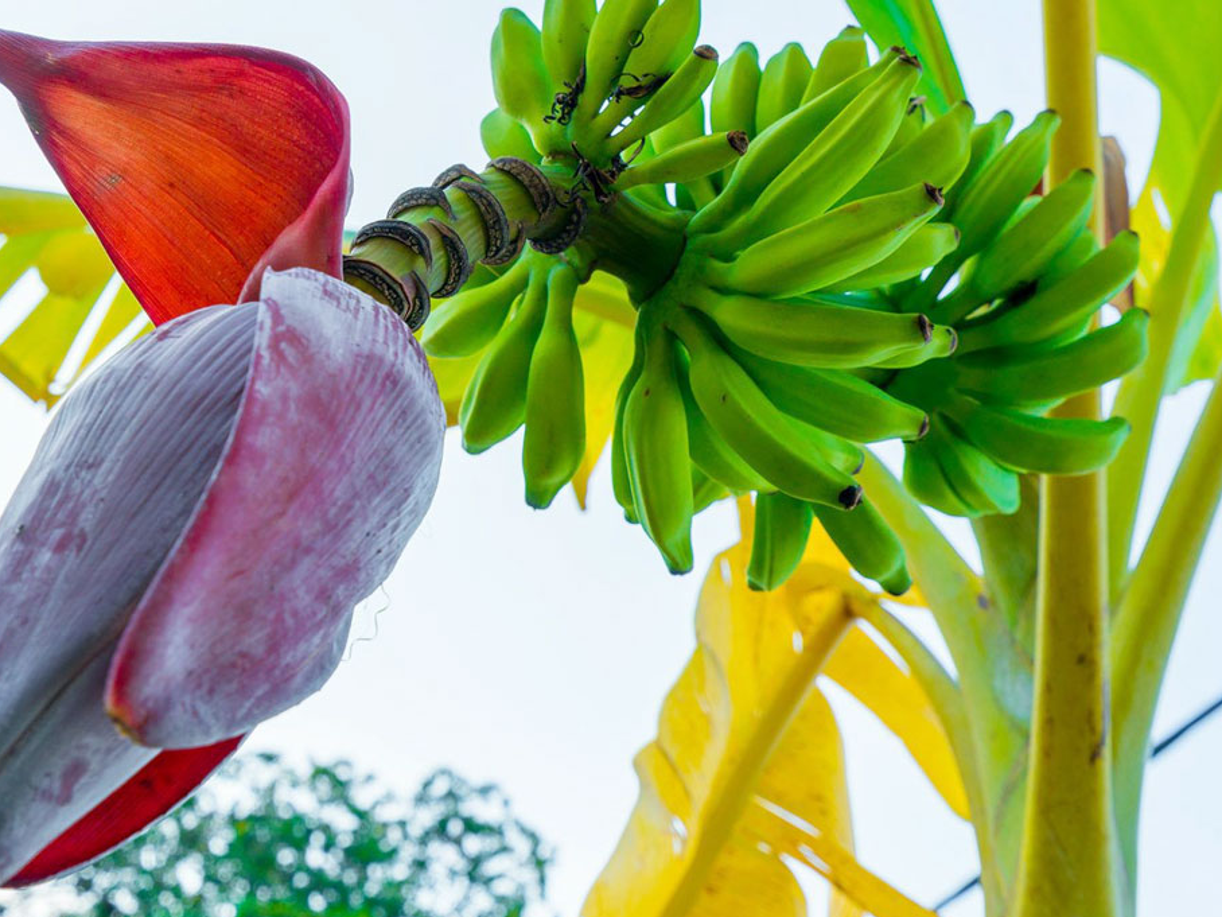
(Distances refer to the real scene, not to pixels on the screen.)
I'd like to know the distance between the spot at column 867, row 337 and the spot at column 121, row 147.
My estimate is 305 mm.
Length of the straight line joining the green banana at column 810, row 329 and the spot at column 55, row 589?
Somewhere around 355 mm.
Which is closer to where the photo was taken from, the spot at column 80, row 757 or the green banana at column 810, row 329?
The spot at column 80, row 757, it seems.
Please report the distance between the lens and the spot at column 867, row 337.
Approximately 634 mm.
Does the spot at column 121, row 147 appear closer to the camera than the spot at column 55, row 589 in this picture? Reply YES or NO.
NO
